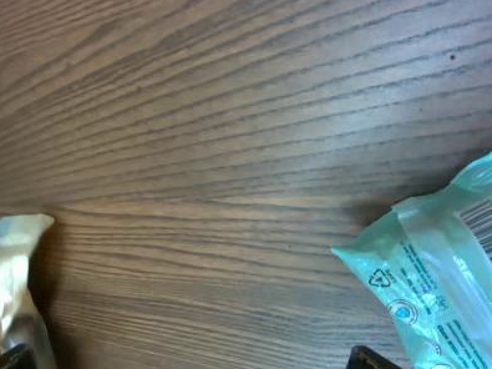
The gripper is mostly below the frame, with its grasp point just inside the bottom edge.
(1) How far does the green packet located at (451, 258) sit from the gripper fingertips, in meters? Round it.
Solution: 0.13
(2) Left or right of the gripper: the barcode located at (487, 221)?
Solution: right
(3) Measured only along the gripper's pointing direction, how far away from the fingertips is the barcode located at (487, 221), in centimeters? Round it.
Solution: 8
